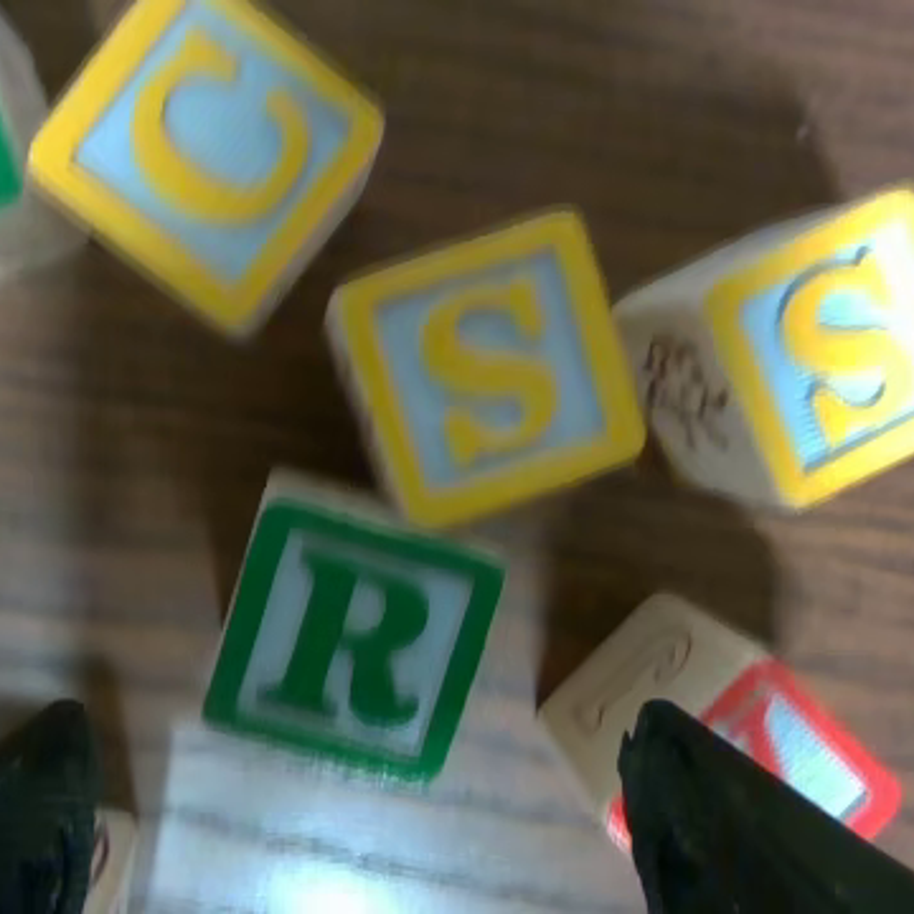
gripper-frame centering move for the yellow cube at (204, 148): left by 15 millimetres / up by 63 millimetres
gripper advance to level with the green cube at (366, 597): 8 millimetres
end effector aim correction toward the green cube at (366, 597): right by 2 millimetres / up by 15 millimetres
